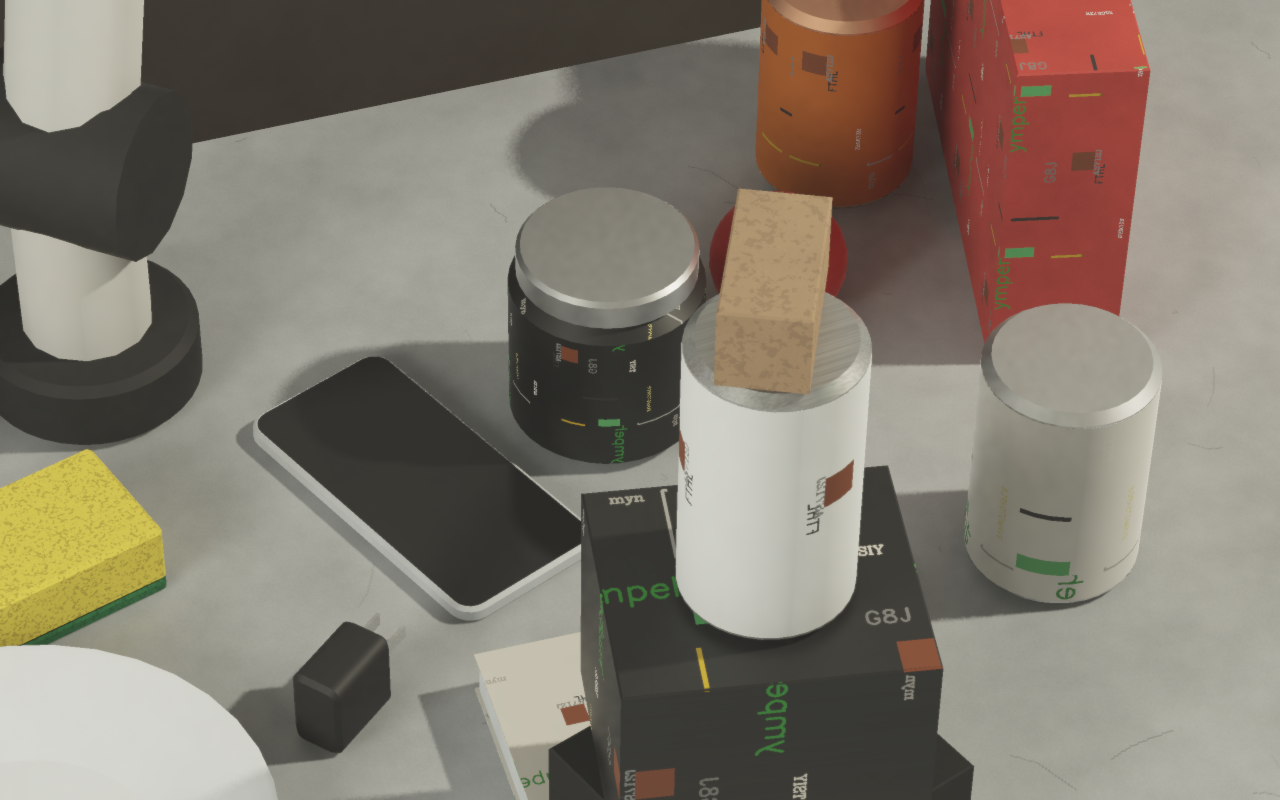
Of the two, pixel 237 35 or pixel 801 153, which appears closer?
pixel 801 153

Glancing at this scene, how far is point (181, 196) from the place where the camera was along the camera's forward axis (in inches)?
67.92

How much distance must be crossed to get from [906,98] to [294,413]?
32.1 cm

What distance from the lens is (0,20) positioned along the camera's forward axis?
2.208 m

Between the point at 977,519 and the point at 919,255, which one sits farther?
the point at 919,255

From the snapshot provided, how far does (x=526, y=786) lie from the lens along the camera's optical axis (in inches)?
62.54

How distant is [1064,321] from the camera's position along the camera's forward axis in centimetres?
165.9

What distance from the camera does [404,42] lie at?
231.3cm

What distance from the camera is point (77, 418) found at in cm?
174.0

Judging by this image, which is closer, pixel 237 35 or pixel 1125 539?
pixel 1125 539

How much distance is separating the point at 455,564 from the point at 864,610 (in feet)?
0.904

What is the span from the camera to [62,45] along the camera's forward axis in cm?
164.6

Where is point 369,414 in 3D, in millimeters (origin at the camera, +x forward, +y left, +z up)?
(1761, 118, -6)

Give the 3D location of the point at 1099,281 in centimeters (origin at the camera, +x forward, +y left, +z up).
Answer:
(177.3, -20.2, 5.2)

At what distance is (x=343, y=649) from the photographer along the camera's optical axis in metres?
1.618

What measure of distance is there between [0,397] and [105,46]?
18.7cm

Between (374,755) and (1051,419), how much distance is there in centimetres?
30.5
